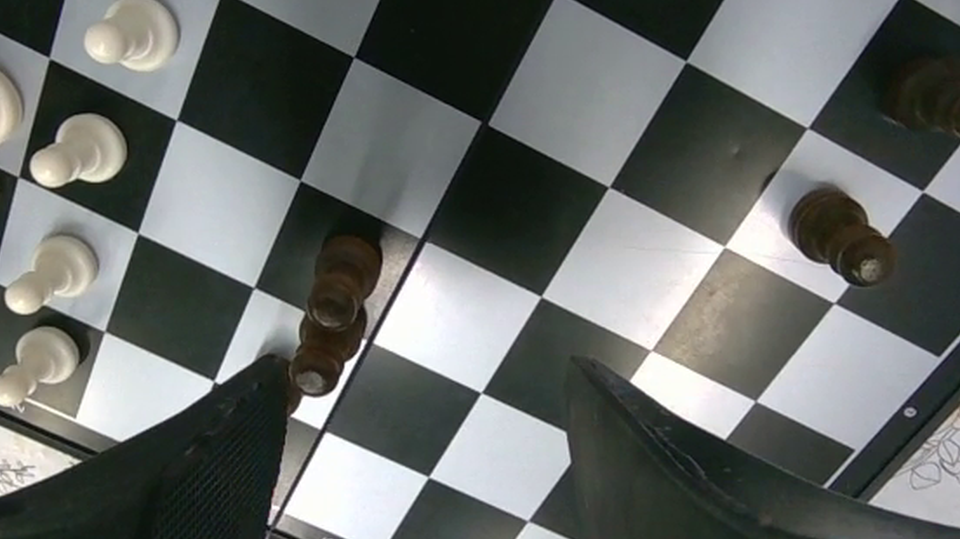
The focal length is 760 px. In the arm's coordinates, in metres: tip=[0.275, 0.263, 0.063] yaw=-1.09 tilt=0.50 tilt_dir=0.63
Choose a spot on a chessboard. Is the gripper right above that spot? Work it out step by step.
Chessboard: pixel (534, 66)
Spot straight below the gripper: (441, 293)
Gap right in the image ≈ 0.020 m
Gap up in the image ≈ 0.054 m
Image right, in the arm's axes = (cos(yaw), sin(yaw)) = (cos(-1.09), sin(-1.09)) = (0.462, -0.887)
Image up, in the arm's axes = (-sin(yaw), cos(yaw)) = (0.887, 0.462)
Move = gap right · image right + gap up · image up = 0.020 · (0.462, -0.887) + 0.054 · (0.887, 0.462) = (0.057, 0.007) m
Target = tip + move = (0.275, 0.263) + (0.057, 0.007) = (0.332, 0.270) m
Length of the move = √(0.057² + 0.007²) = 0.057 m
Lined up (within 0.02 m)? 0.057 ≥ 0.02, so no
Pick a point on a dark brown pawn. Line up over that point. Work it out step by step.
Dark brown pawn: pixel (943, 98)
Spot straight below the gripper: (441, 293)
Gap right in the image ≈ 0.099 m
Gap up in the image ≈ 0.051 m
Image right, in the arm's axes = (cos(yaw), sin(yaw)) = (cos(-1.09), sin(-1.09)) = (0.462, -0.887)
Image up, in the arm's axes = (-sin(yaw), cos(yaw)) = (0.887, 0.462)
Move = gap right · image right + gap up · image up = 0.099 · (0.462, -0.887) + 0.051 · (0.887, 0.462) = (0.091, -0.064) m
Target = tip + move = (0.275, 0.263) + (0.091, -0.064) = (0.366, 0.199) m
Length of the move = √(0.091² + (-0.064)²) = 0.111 m
Lined up already (within 0.02 m)? 0.111 ≥ 0.02, so no
